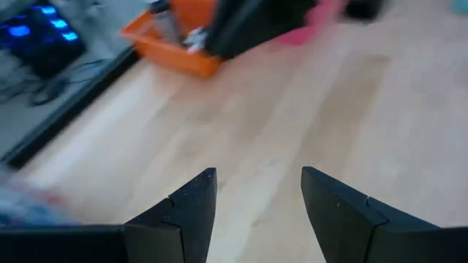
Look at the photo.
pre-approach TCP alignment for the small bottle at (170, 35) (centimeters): left 10.9, up 7.3
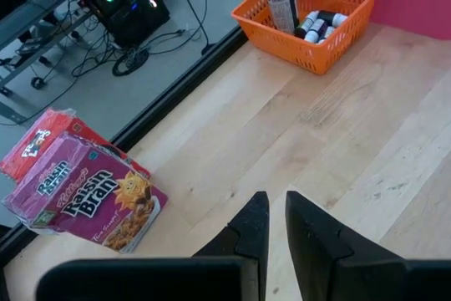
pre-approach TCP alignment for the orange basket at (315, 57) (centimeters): right 6.2, up 5.3
